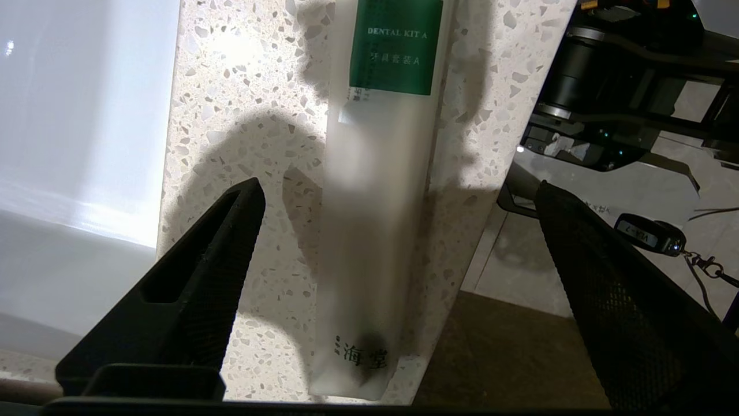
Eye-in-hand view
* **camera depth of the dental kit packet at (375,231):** 13.8 centimeters
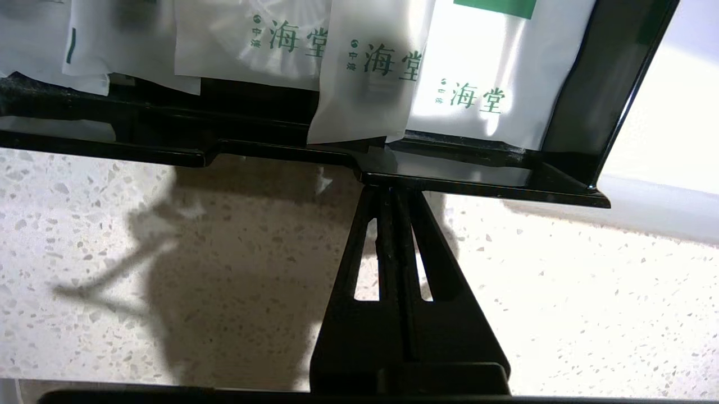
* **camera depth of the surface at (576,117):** 14.0 centimeters
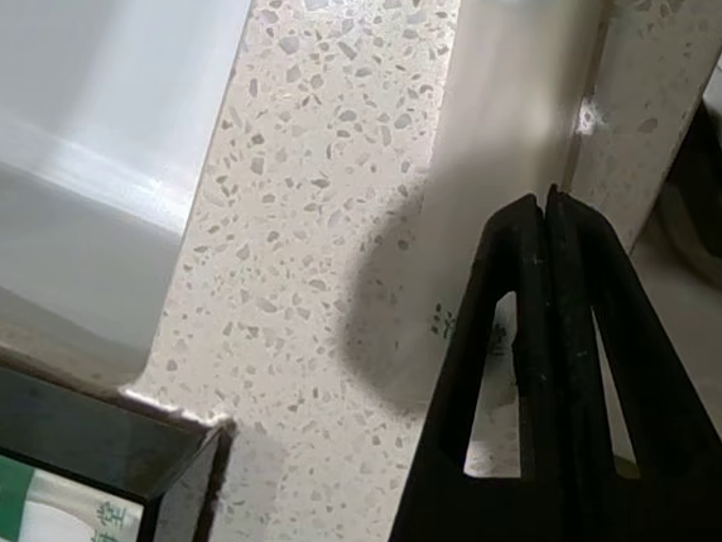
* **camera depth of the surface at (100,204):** 40.4 centimeters
